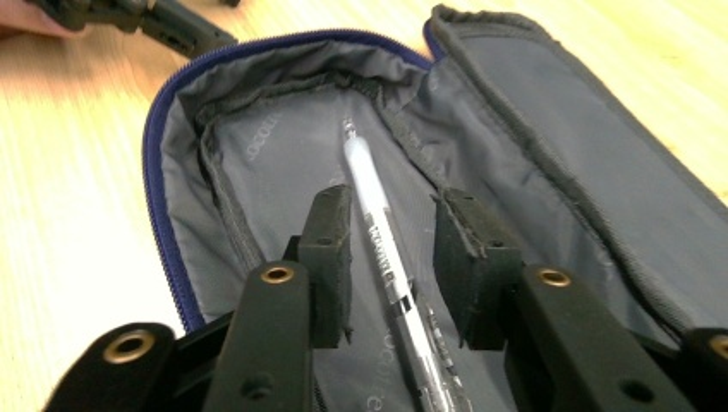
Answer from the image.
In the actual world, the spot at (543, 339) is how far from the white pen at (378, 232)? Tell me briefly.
9.7 cm
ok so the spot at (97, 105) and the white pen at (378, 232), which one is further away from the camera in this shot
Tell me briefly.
Farther: the spot at (97, 105)
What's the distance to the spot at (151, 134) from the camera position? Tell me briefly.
I'd estimate 12.4 cm.
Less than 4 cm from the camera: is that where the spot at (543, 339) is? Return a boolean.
False
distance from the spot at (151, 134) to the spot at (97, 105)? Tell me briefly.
My estimate is 9.6 cm.
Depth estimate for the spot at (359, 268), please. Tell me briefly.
Roughly 14.9 cm.
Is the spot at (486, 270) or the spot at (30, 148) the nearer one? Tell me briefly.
That would be the spot at (486, 270).
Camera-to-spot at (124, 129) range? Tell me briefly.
Roughly 18.3 cm from the viewpoint.
